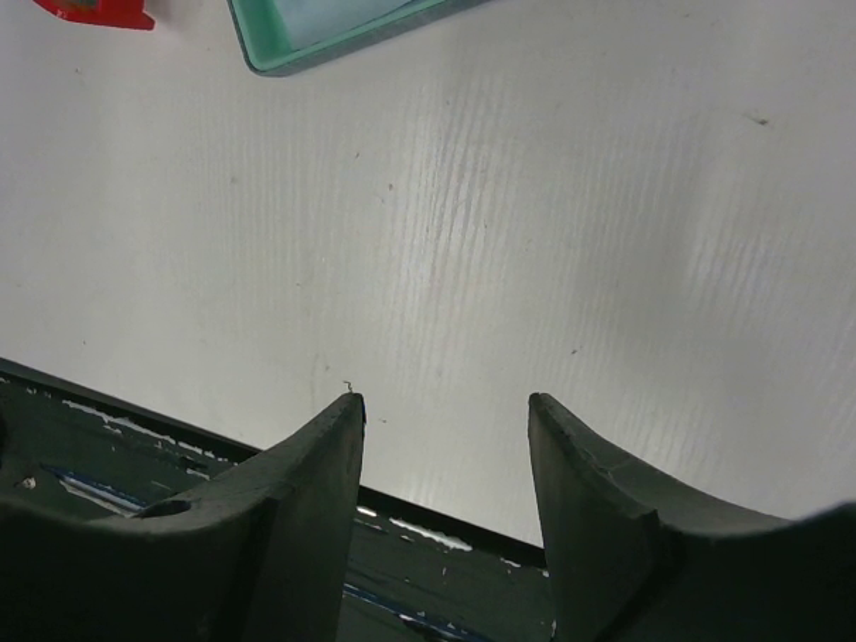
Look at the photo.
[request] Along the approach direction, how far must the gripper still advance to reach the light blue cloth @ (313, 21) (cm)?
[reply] 16.6
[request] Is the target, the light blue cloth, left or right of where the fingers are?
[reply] left
